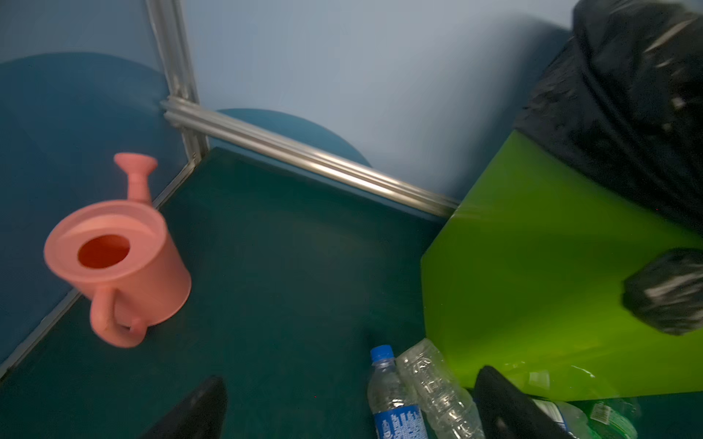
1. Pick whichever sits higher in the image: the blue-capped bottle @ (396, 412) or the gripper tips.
the gripper tips
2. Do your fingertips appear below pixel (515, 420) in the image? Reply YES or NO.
NO
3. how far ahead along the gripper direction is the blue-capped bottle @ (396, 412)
106 millimetres
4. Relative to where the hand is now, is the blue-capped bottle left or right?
right
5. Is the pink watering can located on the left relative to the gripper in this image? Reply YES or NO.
YES
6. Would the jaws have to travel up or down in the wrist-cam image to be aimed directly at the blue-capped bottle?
down
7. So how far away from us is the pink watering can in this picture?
255 millimetres
